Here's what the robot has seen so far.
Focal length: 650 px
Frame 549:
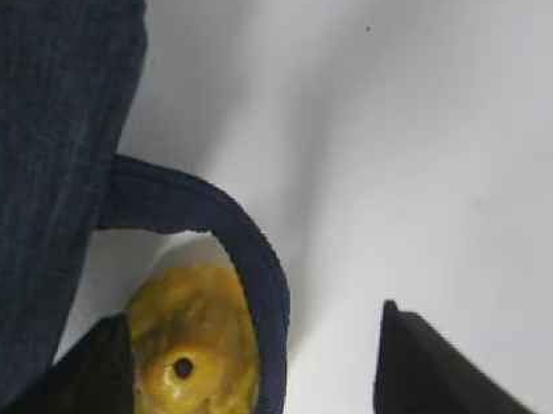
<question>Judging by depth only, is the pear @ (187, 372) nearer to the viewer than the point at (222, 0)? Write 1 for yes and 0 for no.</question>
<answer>1</answer>
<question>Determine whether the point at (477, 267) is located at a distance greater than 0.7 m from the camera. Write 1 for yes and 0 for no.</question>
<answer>0</answer>
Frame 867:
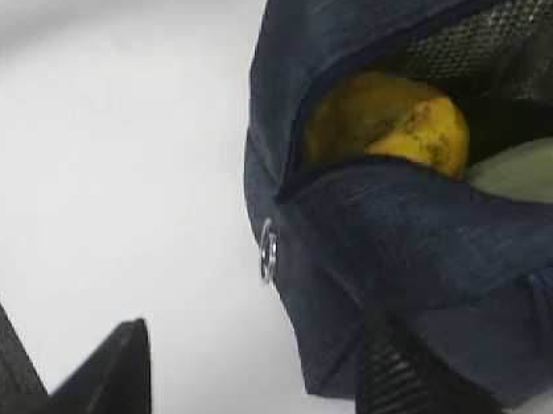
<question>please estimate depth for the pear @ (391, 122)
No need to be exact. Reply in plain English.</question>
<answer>Around 0.27 m.</answer>
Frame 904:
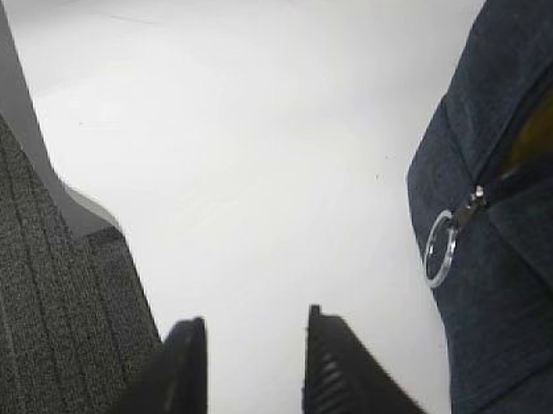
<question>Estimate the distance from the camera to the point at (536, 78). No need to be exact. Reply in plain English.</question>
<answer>Looks like 0.19 m.</answer>
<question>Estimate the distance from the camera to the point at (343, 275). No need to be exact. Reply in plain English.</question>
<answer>It's 0.32 m away.</answer>
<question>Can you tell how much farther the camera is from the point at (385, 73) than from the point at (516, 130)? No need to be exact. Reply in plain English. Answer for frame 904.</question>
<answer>That's about 0.20 m.</answer>
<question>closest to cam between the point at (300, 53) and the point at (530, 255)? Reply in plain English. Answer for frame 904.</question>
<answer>Going with the point at (530, 255).</answer>
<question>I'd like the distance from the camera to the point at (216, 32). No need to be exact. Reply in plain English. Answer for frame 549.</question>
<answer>Its depth is about 0.27 m.</answer>
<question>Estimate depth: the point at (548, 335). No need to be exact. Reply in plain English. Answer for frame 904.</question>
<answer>0.22 m from the camera.</answer>
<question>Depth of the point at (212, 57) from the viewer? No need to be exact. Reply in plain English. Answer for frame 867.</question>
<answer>Roughly 0.46 m.</answer>
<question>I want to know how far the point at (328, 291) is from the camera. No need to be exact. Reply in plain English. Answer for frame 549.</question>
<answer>It's 0.27 m away.</answer>
